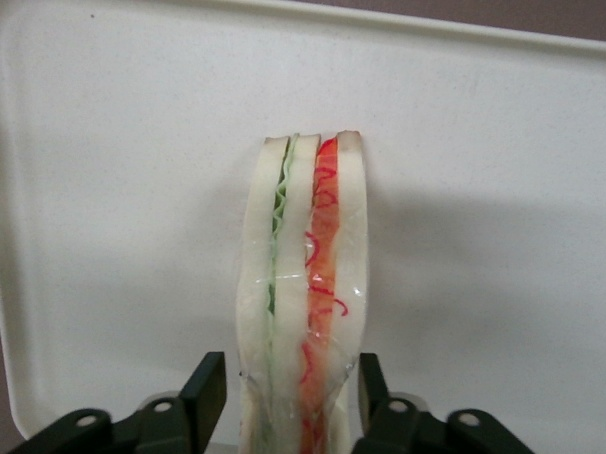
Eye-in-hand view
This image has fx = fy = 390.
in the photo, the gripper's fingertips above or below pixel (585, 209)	Below
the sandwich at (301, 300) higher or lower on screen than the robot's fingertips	Higher
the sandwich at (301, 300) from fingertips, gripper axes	Right 0 cm, then up 4 cm, then back 2 cm
